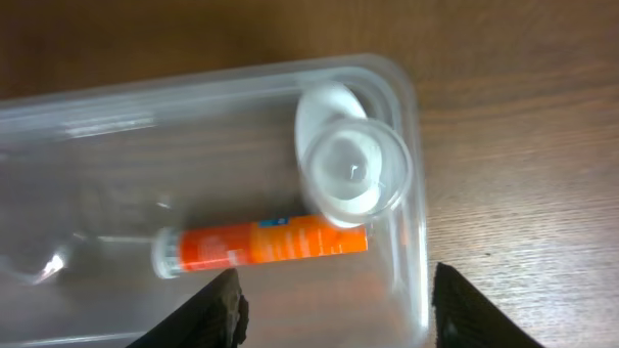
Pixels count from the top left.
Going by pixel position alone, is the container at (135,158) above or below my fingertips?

above

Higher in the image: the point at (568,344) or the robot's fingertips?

the robot's fingertips

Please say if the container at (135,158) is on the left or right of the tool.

left

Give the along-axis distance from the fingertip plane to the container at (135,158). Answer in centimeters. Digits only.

15

